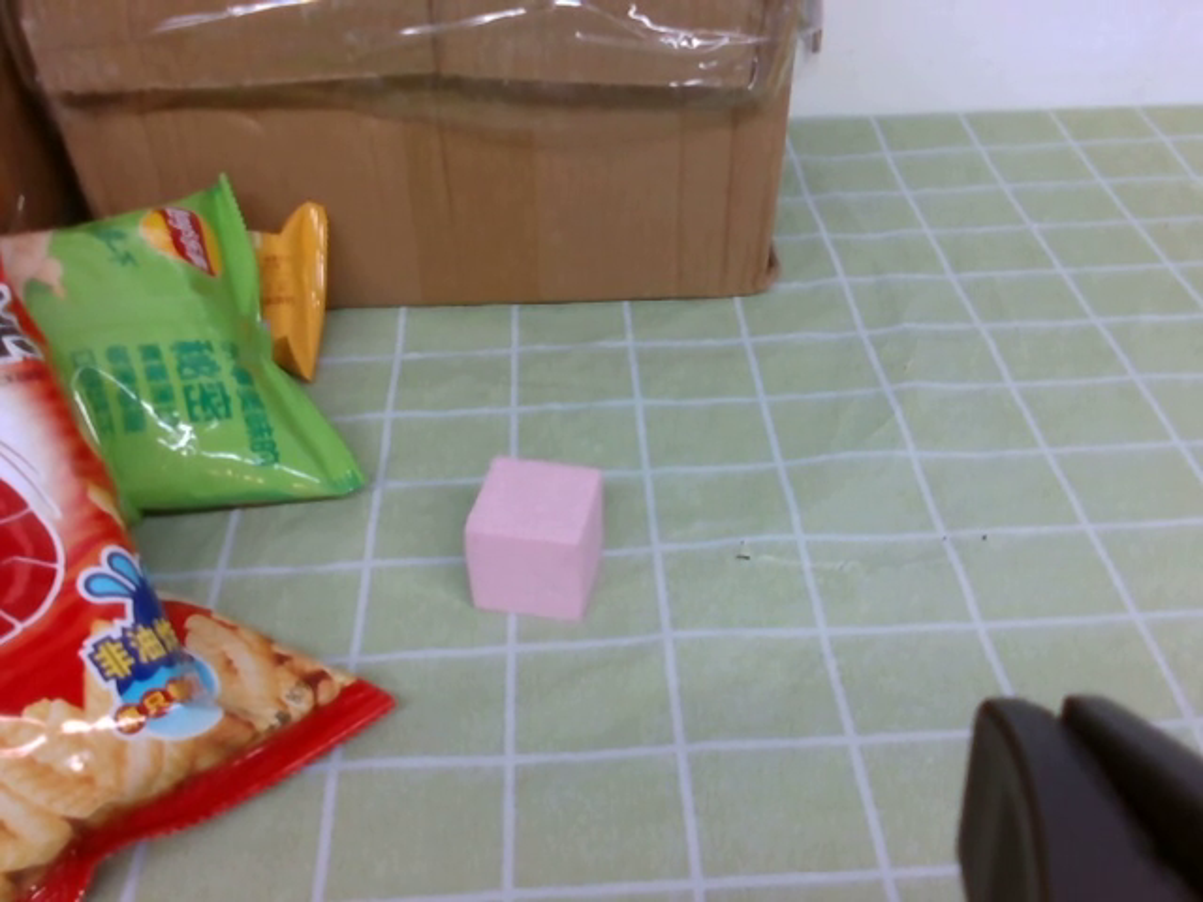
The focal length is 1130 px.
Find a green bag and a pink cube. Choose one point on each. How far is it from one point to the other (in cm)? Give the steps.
Green bag: pixel (179, 356), depth ≈ 38.4 cm
Pink cube: pixel (536, 538), depth ≈ 34.7 cm
Gap across the image ≈ 13.5 cm
Depth gap = 38.4 - 34.7 = 3.7 cm
Straight-line distance = sqrt(gap across the image^2 + depth gap^2) = sqrt(13.5^2 + 3.7^2) = 14.0 cm
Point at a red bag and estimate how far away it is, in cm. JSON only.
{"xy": [115, 696], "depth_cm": 28.1}
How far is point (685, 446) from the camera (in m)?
0.437
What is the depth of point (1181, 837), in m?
0.090
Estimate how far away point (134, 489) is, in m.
0.381
